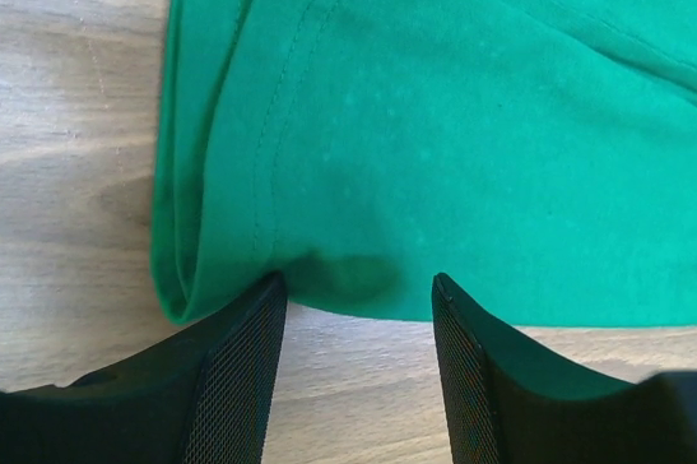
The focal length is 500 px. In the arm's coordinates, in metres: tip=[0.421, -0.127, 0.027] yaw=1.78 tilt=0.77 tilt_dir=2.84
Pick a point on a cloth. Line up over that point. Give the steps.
Cloth: at (524, 105)
Where the gripper would land: (342, 265)
Error right in the picture ≈ 0.070 m
Error up in the picture ≈ 0.050 m
Picture right, in the arm's axes = (cos(yaw), sin(yaw)) = (cos(1.78), sin(1.78)) = (-0.208, 0.978)
Picture up, in the arm's axes = (-sin(yaw), cos(yaw)) = (-0.978, -0.208)
Move = error right × picture right + error up × picture up = 0.070 × (-0.208, 0.978) + 0.050 × (-0.978, -0.208) = (-0.063, 0.058) m
Goal = tip + move = (0.421, -0.127) + (-0.063, 0.058) = (0.358, -0.069) m
Distance to move = √((-0.063)² + 0.058²) = 0.086 m
Lined up to begin with (within 0.02 m)? 0.086 ≥ 0.02, so no
